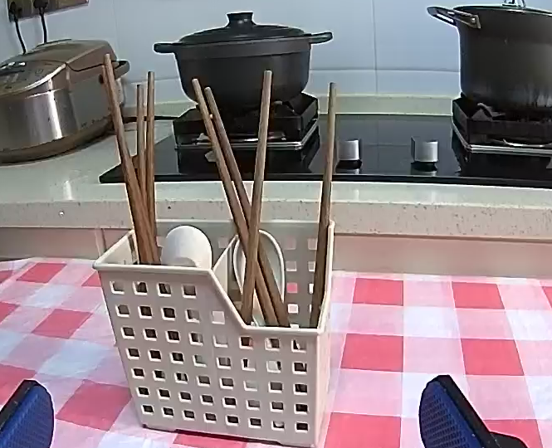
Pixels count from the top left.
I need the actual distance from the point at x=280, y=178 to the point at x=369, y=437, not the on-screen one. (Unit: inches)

approx. 14.7in

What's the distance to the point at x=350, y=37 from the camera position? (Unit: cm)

approx. 106.6cm

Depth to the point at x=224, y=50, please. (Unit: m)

approx. 0.751m

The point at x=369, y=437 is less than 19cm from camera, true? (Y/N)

N

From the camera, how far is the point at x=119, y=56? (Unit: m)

approx. 1.178m

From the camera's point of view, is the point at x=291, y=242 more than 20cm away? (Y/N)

Y

